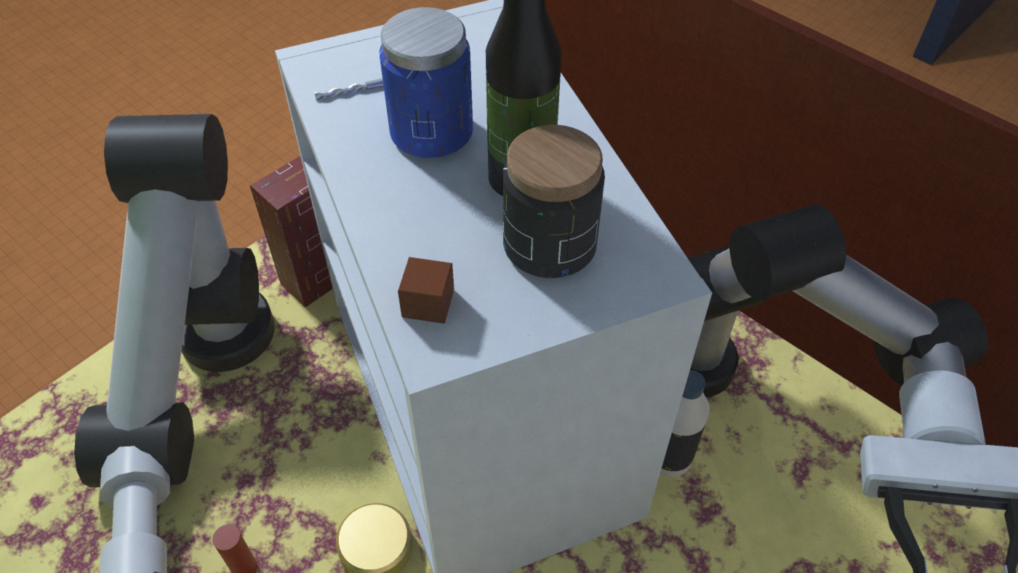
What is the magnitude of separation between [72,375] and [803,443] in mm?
955

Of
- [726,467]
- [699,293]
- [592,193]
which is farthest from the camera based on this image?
[726,467]

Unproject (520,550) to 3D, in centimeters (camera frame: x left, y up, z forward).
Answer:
(-1.3, -29.1, 100.7)

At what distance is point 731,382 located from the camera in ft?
3.923

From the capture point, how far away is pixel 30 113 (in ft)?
8.457

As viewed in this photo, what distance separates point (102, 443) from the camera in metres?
1.049

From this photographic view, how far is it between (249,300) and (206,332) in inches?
3.04

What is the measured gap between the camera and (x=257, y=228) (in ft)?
7.580

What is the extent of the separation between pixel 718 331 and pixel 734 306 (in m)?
0.062

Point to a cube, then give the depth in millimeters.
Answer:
[426,290], 699 millimeters

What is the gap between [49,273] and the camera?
2.219 meters

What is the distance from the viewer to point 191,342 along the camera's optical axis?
119.8cm

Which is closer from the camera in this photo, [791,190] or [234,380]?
[234,380]

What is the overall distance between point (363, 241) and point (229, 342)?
1.638 ft

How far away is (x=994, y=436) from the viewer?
1.461 meters

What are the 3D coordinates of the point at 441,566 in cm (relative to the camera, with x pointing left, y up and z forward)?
(7.1, -29.4, 95.6)

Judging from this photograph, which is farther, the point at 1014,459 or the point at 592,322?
the point at 1014,459

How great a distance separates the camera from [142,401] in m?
1.051
